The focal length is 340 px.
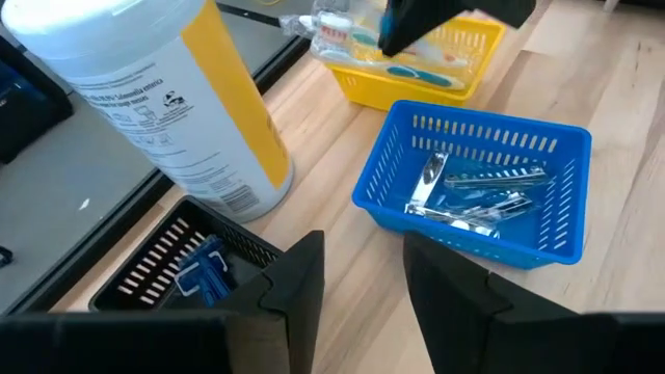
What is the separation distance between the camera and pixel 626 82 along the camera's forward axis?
0.33 metres

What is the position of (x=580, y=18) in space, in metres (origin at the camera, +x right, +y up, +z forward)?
(0.291, 0.204, 0.395)

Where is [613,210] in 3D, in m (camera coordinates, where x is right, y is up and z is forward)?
(0.226, -0.016, 0.270)

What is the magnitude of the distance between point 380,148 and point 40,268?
1800 mm

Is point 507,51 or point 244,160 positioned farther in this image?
point 507,51

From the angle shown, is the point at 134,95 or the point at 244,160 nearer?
the point at 134,95

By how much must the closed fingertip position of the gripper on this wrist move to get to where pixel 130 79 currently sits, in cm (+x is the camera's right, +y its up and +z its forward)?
(-12.4, 8.1, 7.5)

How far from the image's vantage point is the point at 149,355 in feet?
0.12

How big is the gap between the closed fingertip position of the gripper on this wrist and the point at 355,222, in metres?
0.20

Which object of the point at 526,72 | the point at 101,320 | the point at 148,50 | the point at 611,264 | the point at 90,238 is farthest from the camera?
the point at 526,72

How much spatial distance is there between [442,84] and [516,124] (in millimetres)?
102

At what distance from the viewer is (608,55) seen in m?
0.36

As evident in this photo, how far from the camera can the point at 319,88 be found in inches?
16.41

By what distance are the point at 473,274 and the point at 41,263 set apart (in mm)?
1938

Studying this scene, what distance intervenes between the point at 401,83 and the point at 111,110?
0.763ft

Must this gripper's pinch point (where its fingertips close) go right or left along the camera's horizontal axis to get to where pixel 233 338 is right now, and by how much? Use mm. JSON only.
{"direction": "left", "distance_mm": 22}

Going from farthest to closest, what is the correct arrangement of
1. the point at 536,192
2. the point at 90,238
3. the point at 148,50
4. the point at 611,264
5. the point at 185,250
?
the point at 90,238 > the point at 185,250 > the point at 536,192 > the point at 611,264 > the point at 148,50

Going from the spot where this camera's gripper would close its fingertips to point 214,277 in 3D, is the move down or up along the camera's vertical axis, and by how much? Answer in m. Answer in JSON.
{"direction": "down", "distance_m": 0.055}

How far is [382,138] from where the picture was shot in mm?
283

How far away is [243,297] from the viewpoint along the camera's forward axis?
65mm

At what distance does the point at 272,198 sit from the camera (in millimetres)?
323

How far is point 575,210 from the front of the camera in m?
0.22

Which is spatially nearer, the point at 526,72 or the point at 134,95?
the point at 134,95

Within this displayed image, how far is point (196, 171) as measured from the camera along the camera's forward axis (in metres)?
0.26

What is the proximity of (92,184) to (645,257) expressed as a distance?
6.601 feet

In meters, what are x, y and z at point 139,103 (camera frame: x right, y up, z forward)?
(-0.116, 0.051, 0.198)

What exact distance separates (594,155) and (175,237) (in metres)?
0.38
